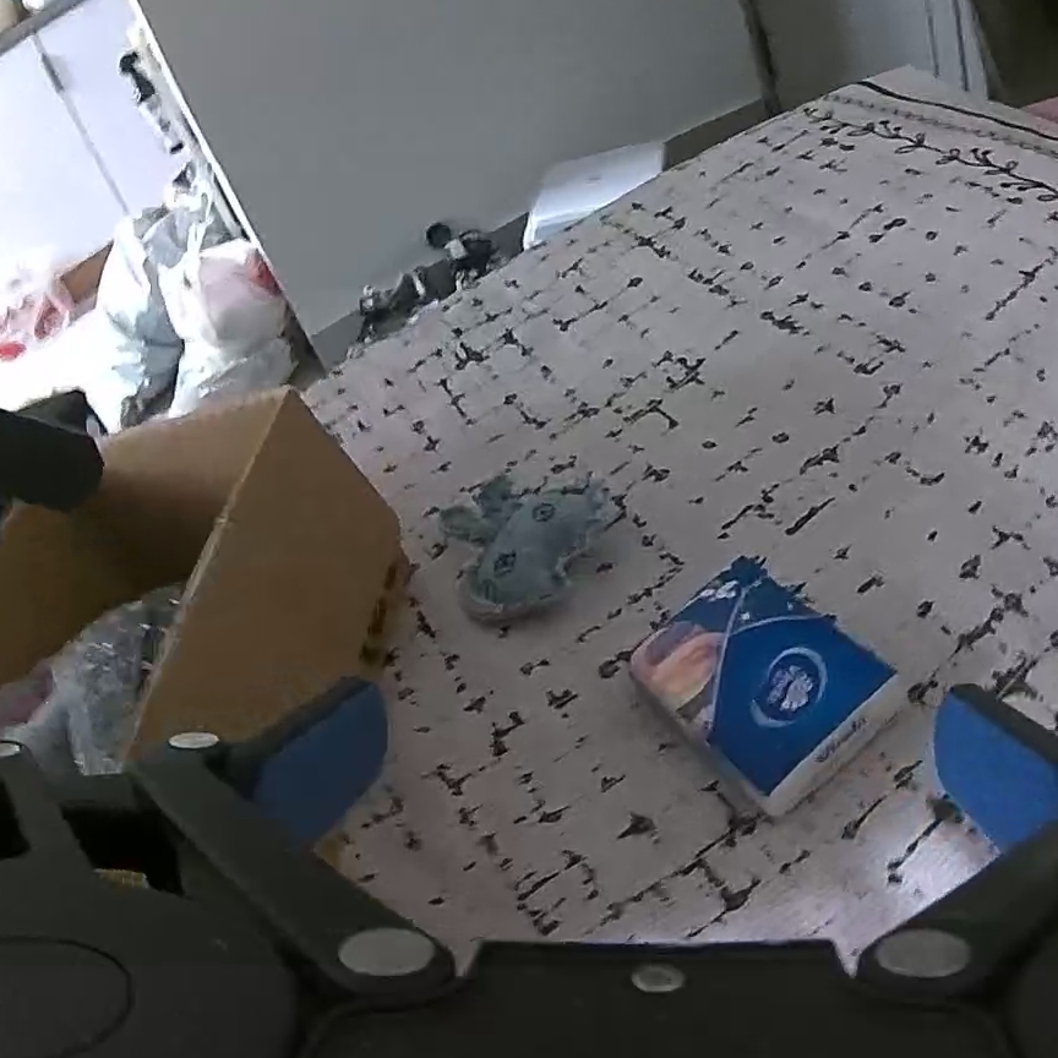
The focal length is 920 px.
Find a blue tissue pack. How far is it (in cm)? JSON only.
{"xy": [751, 671], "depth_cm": 25.7}
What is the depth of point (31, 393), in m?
1.810
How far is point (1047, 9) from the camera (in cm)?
55.6
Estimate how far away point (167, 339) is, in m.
1.444
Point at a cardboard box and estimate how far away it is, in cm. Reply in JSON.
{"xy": [247, 506], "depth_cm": 26.5}
